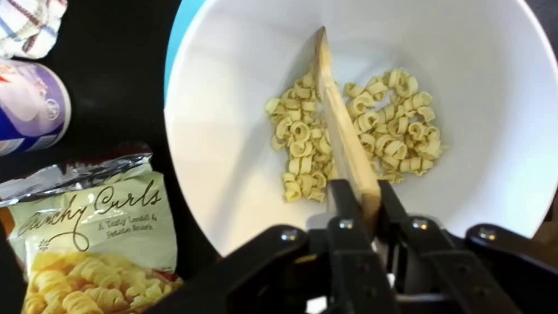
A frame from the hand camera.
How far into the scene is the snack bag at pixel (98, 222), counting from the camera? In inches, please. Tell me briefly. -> Approximately 18.0 inches.
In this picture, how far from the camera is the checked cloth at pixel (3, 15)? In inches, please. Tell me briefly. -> Roughly 19.5 inches.
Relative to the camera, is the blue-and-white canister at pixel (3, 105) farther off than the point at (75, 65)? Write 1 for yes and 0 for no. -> 0
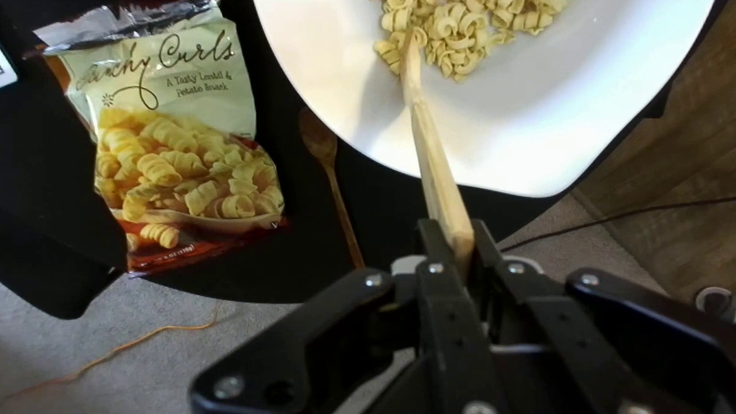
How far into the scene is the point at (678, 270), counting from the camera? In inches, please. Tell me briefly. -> Approximately 50.8 inches.
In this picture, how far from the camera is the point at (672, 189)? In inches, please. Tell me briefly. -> Roughly 47.2 inches.
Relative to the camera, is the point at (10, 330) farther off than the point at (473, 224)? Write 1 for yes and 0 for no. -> 1
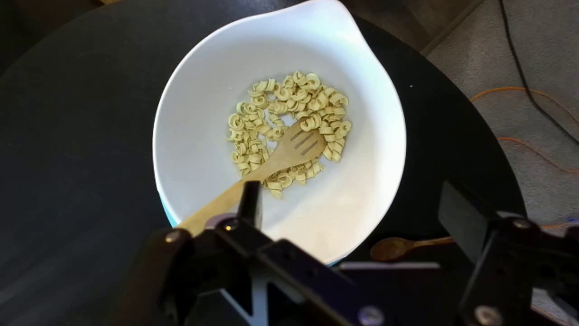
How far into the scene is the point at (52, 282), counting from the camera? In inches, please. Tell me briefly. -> Approximately 24.1 inches.
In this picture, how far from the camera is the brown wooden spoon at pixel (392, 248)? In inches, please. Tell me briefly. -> Roughly 21.9 inches.
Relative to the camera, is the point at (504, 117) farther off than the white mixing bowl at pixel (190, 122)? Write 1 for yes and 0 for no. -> 1
